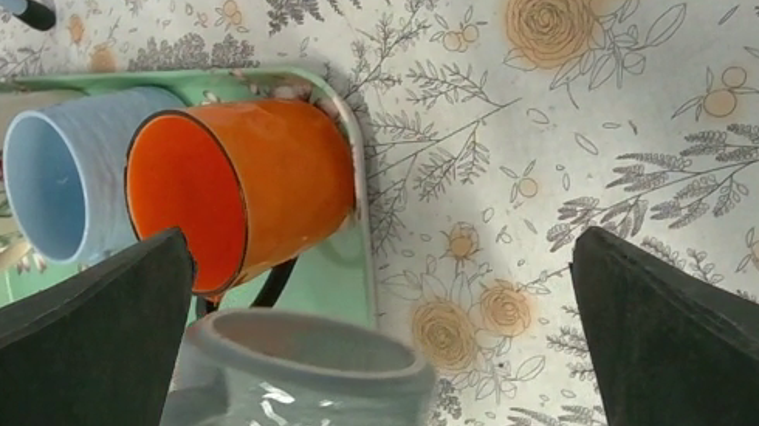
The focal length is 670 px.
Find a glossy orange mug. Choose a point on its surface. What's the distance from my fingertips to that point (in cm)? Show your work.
Where the fingertips would meet: at (380, 243), depth ≈ 14.9 cm
Glossy orange mug: at (239, 164), depth ≈ 29.0 cm
Forward = object depth − fingertip depth = 29.0 − 14.9 = 14.1 cm
Right of the fingertips ≈ -6.2 cm
Down from the fingertips ≈ -1.7 cm
Distance = √(forward² + right² + down²) = √(14.1² + (-6.2)² + (-1.7)²) = 15.5 cm
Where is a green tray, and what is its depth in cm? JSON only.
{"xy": [330, 285], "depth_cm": 38.8}
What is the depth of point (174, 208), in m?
0.35
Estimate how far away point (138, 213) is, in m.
0.34
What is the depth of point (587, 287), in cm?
13.8
